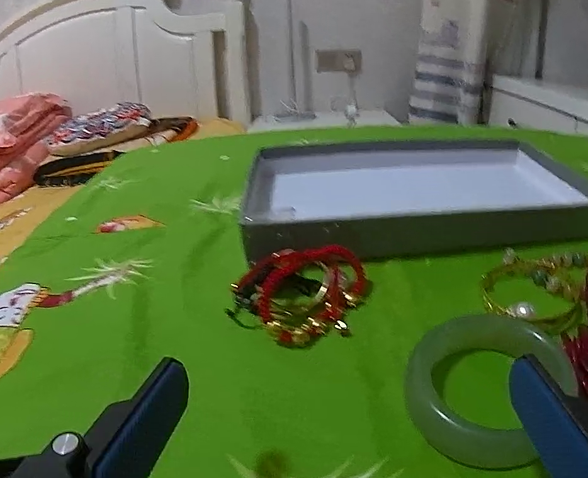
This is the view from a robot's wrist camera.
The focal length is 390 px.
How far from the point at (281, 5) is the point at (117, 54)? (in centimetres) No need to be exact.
Approximately 68 cm.
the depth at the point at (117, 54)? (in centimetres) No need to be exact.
134 cm.
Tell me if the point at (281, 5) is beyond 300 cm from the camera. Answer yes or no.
No.
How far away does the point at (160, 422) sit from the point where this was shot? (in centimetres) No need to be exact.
About 9 cm.
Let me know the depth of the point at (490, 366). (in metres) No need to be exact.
It's about 0.16 m away.
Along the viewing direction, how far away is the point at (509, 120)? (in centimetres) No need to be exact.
Depth: 85 cm.
